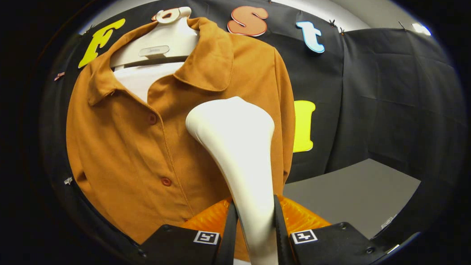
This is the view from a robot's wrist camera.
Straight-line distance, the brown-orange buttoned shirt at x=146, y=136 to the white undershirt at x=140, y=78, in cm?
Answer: A string stretched from the brown-orange buttoned shirt at x=146, y=136 to the white undershirt at x=140, y=78 would measure 9.2 centimetres.
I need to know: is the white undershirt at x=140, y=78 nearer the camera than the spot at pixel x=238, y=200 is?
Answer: no
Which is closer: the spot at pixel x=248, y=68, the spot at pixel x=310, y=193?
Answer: The nearer to the camera, of the spot at pixel x=248, y=68 and the spot at pixel x=310, y=193, is the spot at pixel x=248, y=68.
